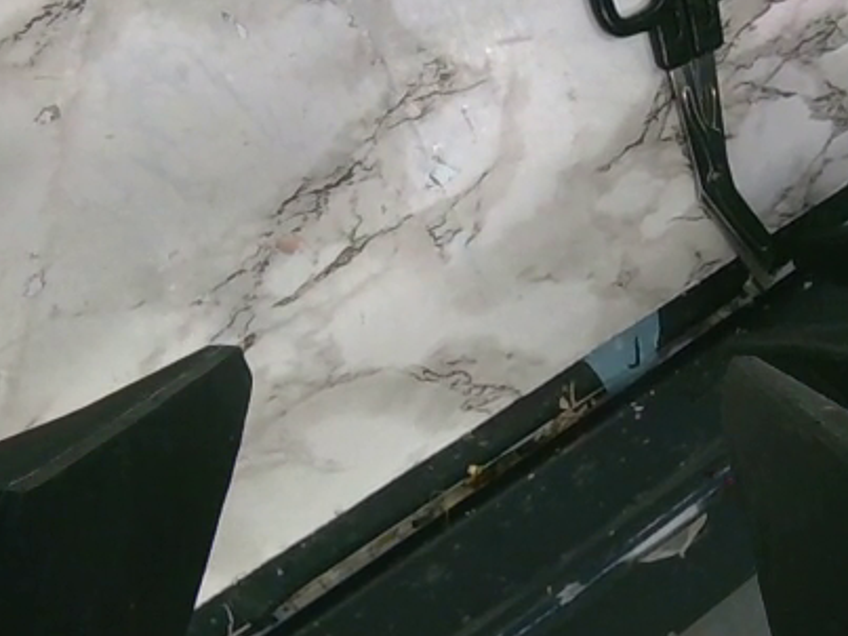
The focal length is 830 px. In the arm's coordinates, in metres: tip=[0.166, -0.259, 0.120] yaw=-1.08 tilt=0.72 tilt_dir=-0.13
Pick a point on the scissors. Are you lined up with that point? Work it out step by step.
Scissors: at (680, 17)
Going straight down, the gripper lands at: (324, 240)
Offset right in the picture ≈ 0.118 m
Offset up in the picture ≈ 0.061 m
Picture right, in the arm's axes = (cos(yaw), sin(yaw)) = (cos(-1.08), sin(-1.08)) = (0.471, -0.882)
Picture up, in the arm's axes = (-sin(yaw), cos(yaw)) = (0.882, 0.471)
Move = offset right × picture right + offset up × picture up = 0.118 × (0.471, -0.882) + 0.061 × (0.882, 0.471) = (0.109, -0.075) m
Goal = tip + move = (0.166, -0.259) + (0.109, -0.075) = (0.275, -0.334) m
Distance to move = √(0.109² + (-0.075)²) = 0.132 m
Lined up (within 0.02 m)? 0.132 ≥ 0.02, so no
